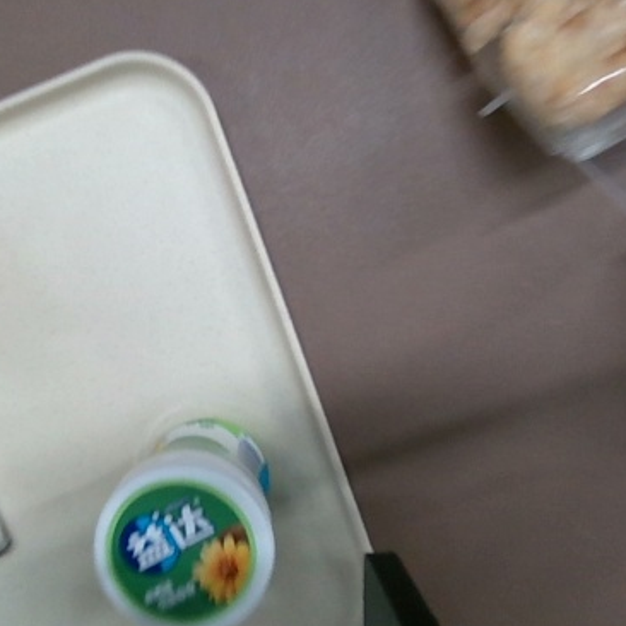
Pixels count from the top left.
**Question:** What is the distance between the camera and the green gum at x=185, y=539, in centimetres? Round it.
**Answer:** Somewhere near 18 centimeters.

